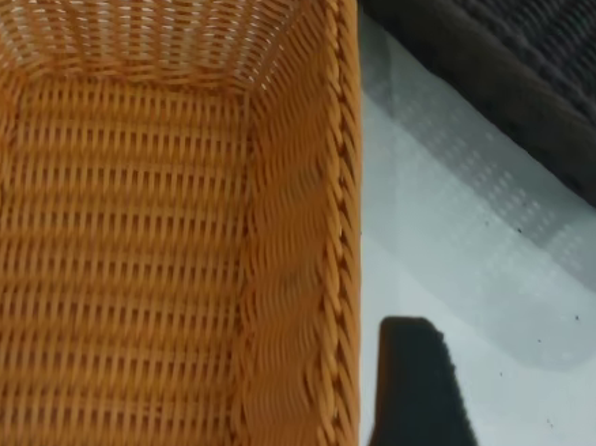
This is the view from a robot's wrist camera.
Q1. Depth-wise, which is further back, point (402,155) or the brown basket at (120,267)?
A1. Point (402,155)

Q2. What is the distance between point (87,242) and point (230,331), measured point to point?
A2. About 82 mm

Q3. For this image, determine the depth of point (158,56).
A3. About 442 mm

Q4. please estimate depth for point (87,242)
A4. About 405 mm

Q5. How far is point (230,331) from where the picture was taken?
A5. About 400 mm

Q6. I'm wondering how far point (372,170) is from the brown basket at (120,267).
A6. About 150 mm

